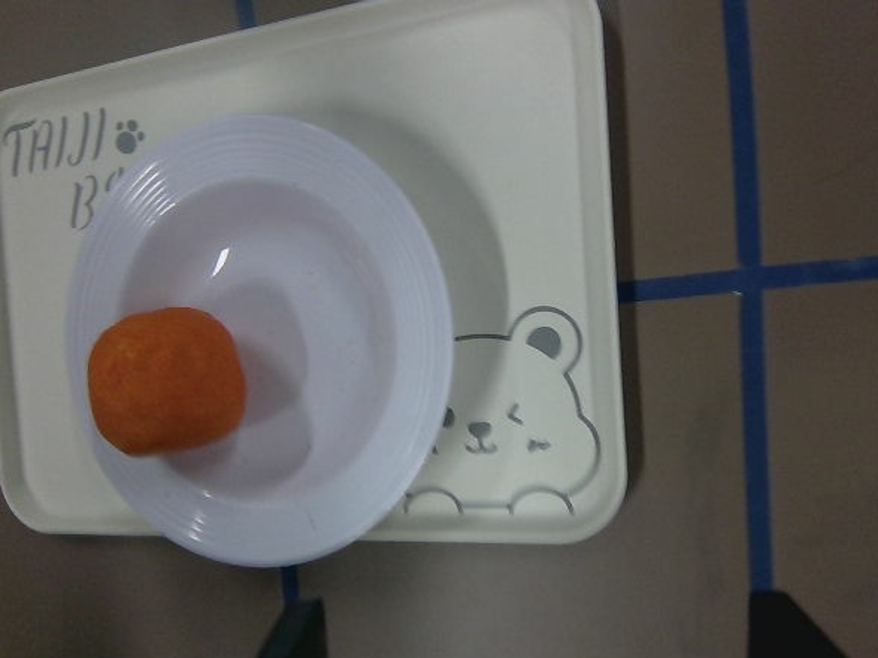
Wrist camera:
gripper lateral delta to the round plate at (x=260, y=223):
Left 0.13 metres.
the round plate at (x=260, y=223) ahead of fingertips along the gripper's axis:
0.21 metres.
Image up/down needed from the gripper's centerline for the round plate at (x=260, y=223):
Up.
